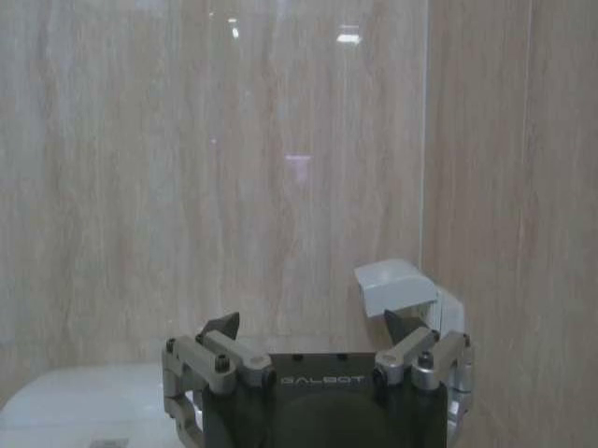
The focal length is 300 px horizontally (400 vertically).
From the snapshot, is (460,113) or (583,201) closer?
(583,201)

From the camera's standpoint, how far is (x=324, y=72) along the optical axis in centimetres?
54.4

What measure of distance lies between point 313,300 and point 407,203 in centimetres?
21.3

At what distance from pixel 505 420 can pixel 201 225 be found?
0.493 m

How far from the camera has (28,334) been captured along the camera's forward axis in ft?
1.834

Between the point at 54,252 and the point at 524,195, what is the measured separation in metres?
0.732

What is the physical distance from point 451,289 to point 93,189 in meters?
0.617

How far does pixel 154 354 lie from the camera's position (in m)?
0.575

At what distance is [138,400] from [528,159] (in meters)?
0.504

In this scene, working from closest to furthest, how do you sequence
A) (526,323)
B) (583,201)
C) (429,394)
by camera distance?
(429,394)
(583,201)
(526,323)

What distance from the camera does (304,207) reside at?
21.44 inches

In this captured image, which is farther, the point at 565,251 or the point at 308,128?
the point at 308,128

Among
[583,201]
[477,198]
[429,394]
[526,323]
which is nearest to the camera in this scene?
[429,394]

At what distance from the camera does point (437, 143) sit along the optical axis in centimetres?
50.9

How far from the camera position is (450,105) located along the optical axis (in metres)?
0.471

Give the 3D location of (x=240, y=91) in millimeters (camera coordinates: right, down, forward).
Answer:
(-113, -187, 545)

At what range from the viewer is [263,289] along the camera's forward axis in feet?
1.795

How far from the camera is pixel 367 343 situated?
0.546m

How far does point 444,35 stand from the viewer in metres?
0.495

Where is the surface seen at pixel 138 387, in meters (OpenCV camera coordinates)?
(-0.224, 0.163, 0.407)

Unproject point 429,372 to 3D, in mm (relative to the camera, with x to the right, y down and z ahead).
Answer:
(49, 42, 116)

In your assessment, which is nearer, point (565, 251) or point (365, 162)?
point (565, 251)

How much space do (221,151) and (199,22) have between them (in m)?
0.180
